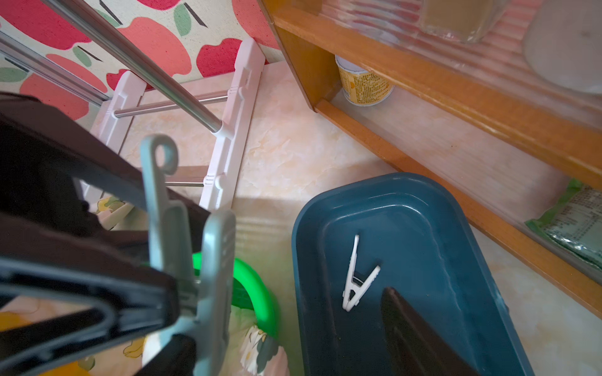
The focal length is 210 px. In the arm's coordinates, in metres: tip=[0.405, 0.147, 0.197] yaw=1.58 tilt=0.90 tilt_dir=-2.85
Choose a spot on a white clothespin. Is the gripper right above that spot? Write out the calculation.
White clothespin: at (355, 276)
Where the gripper would land: (352, 285)
Gap right in the image ≈ 0.004 m
Gap up in the image ≈ 0.009 m
Image right, in the arm's axes = (cos(yaw), sin(yaw)) = (cos(1.58), sin(1.58)) = (-0.009, 1.000)
Image up, in the arm's axes = (-sin(yaw), cos(yaw)) = (-1.000, -0.009)
Move = gap right × image right + gap up × image up = 0.004 × (-0.009, 1.000) + 0.009 × (-1.000, -0.009) = (-0.009, 0.004) m
Target = tip + move = (0.405, 0.147) + (-0.009, 0.004) = (0.396, 0.151) m
Distance to move = √((-0.009)² + 0.004²) = 0.010 m
Lined up (within 0.02 m)? 0.010 < 0.02, so yes
